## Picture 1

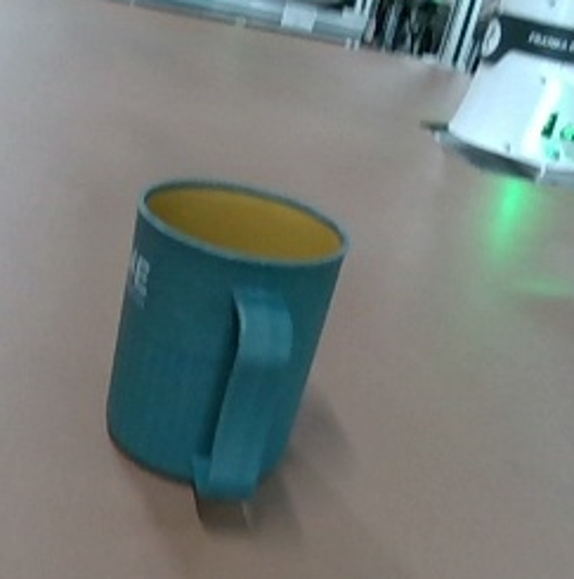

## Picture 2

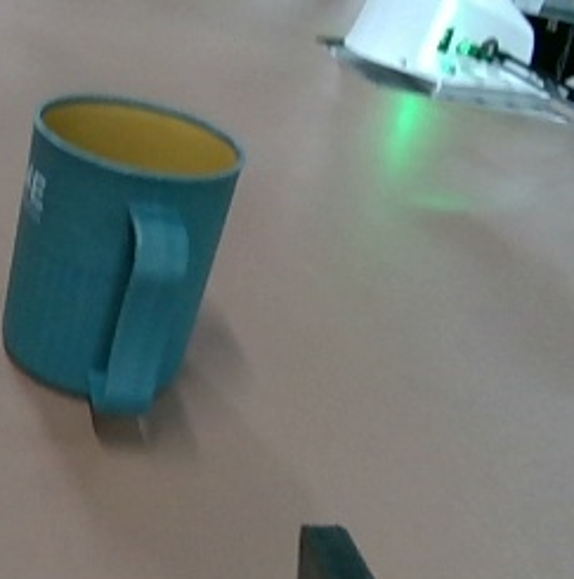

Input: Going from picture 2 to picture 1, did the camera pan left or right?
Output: Left
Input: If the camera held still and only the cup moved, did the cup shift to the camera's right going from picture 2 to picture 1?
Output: Yes
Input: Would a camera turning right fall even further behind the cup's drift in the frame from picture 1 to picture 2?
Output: Yes
